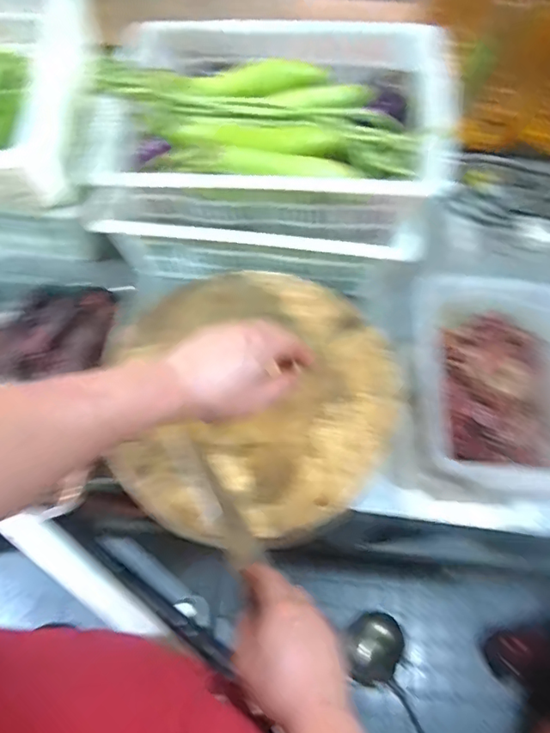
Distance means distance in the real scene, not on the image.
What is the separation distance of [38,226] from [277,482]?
1.908 feet

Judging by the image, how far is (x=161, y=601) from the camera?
1387 mm

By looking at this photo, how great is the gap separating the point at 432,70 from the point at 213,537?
2.659ft

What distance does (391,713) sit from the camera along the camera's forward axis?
52.10 inches

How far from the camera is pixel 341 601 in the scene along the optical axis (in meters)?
1.52

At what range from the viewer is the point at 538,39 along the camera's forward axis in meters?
0.99

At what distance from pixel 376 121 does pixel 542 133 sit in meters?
0.55

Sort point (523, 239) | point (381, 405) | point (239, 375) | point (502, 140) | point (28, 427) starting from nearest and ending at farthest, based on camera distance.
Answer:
point (28, 427) → point (239, 375) → point (381, 405) → point (523, 239) → point (502, 140)

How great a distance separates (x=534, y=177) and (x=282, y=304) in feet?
2.14

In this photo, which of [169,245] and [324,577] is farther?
[324,577]

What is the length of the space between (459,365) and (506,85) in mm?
656

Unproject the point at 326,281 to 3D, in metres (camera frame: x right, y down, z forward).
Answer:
(0.087, -0.145, 0.889)

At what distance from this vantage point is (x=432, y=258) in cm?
107.7

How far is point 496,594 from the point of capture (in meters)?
1.38

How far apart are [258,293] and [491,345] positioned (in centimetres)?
36.9

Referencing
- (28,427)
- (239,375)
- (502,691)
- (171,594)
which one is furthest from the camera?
(171,594)

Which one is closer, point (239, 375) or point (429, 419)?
point (239, 375)

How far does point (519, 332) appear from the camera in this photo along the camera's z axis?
2.759ft

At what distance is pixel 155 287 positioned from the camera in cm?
93.1

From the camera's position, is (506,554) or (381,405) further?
(506,554)

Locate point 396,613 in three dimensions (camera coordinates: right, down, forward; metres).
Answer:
(0.343, 0.698, 1.470)

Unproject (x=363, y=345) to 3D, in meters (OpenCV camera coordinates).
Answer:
(0.131, -0.031, 0.775)

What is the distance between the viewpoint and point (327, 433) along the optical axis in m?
0.72
